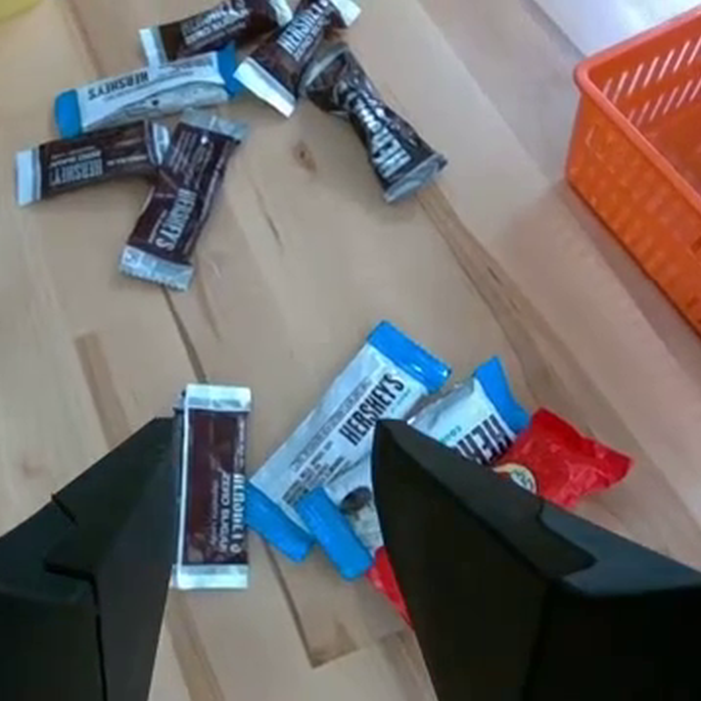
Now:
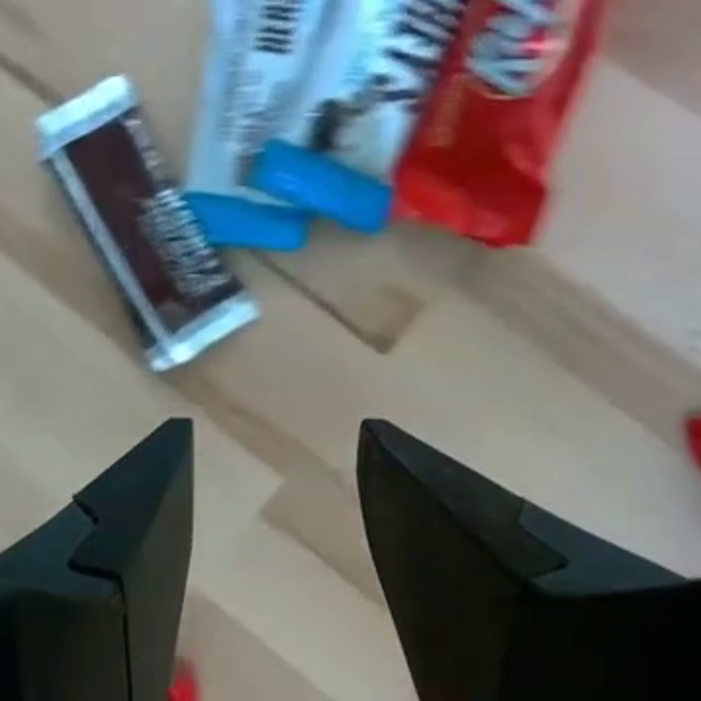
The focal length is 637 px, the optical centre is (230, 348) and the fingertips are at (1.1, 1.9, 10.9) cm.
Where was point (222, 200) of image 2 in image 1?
[268, 502]
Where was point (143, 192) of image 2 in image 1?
[225, 467]
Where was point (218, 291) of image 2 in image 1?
[232, 556]
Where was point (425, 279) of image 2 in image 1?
[363, 629]
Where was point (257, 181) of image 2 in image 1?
[297, 504]
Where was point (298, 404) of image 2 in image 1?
[237, 667]
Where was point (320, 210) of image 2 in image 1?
[323, 546]
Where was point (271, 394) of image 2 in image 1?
[223, 648]
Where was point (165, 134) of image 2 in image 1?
[256, 440]
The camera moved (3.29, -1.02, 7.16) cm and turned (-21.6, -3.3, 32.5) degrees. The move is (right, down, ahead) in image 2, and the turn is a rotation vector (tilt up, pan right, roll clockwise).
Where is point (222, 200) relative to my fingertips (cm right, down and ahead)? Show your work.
Same point in image 1: (268, 502)
Lens distortion: small
Corrected for the turn = (268, 502) rotated by (21.6, 3.3, -32.5) degrees = (313, 216)
Disparity in x = 313 − 222 = 91 px
Pixels from centre = 313 − 230 = 83 px
Depth = (focal length × move right − pixels from centre × move ahead) / disparity = (637 × 3.29 − 83 × 7.16) / 91 = (2095.73 − 594.28) / 91 = 1501.45 / 91 = 16.5 cm
Right of the camera = (x − centre x) × depth / focal length = (222 − 230) × 16.5 / 637 = -0.2 cm
Down from the camera = (y − centre y) × depth / focal length = (200 − 348) × 16.5 / 637 = -3.8 cm
Offset = (right, down, depth) − fingertips = (-0.2, -3.8, 16.5) − (1.1, 1.9, 10.9) = (-1.3, -5.7, 5.6) cm
If I closed now, would that point be between the fingertips? no
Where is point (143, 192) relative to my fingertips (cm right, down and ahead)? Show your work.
Same point in image 1: (225, 467)
Lens distortion: small
Corrected for the turn = (225, 467) rotated by (21.6, 3.3, -32.5) degrees = (258, 210)
Disparity in x = 258 − 143 = 115 px
Pixels from centre = 258 − 230 = 28 px
Depth = (focal length × move right − pixels from centre × move ahead) / disparity = (637 × 3.29 − 28 × 7.16) / 115 = (2095.73 − 200.48) / 115 = 1895.25 / 115 = 16.5 cm
Right of the camera = (x − centre x) × depth / focal length = (143 − 230) × 16.5 / 637 = -2.3 cm
Down from the camera = (y − centre y) × depth / focal length = (192 − 348) × 16.5 / 637 = -4.0 cm
Offset = (right, down, depth) − fingertips = (-2.3, -4.0, 16.5) − (1.1, 1.9, 10.9) = (-3.4, -5.9, 5.6) cm
If I closed now, would that point be between the fingertips? no
